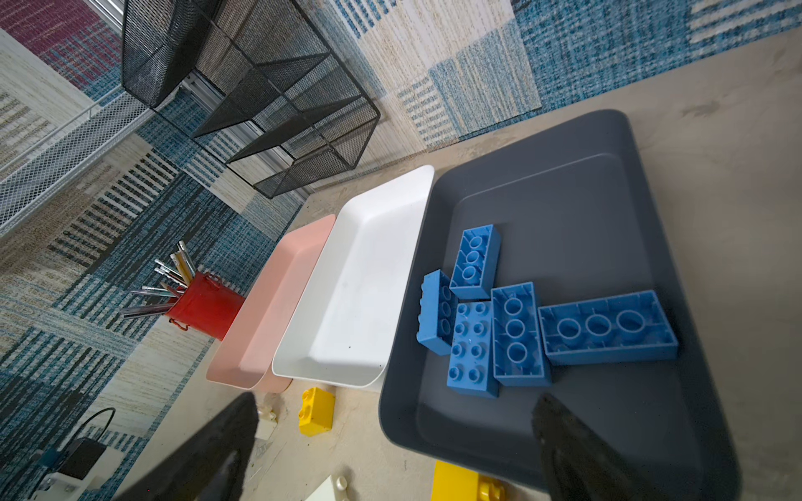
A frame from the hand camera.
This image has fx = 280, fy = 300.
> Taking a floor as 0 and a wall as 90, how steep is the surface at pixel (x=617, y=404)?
2°
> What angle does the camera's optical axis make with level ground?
36°
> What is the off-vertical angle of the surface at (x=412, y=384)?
11°
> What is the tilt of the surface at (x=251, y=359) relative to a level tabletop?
2°
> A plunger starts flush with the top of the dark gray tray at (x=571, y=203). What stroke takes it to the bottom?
0.035 m
